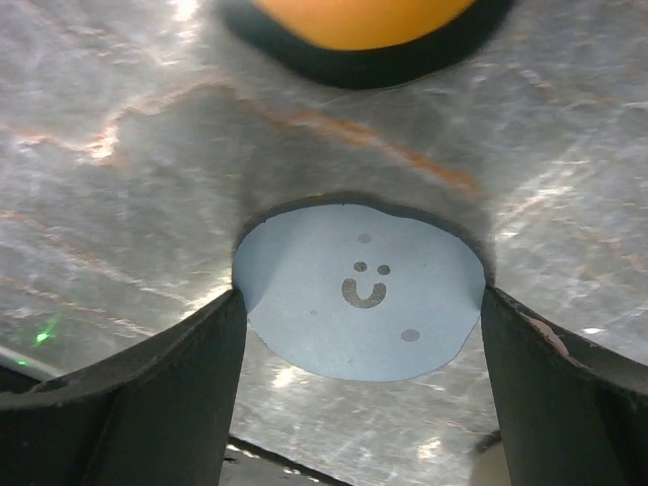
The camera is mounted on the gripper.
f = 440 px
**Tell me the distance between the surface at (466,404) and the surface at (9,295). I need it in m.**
Roughly 0.181 metres.

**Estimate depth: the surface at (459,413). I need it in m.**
Roughly 0.192 metres.

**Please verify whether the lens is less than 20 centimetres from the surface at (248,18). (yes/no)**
Yes.

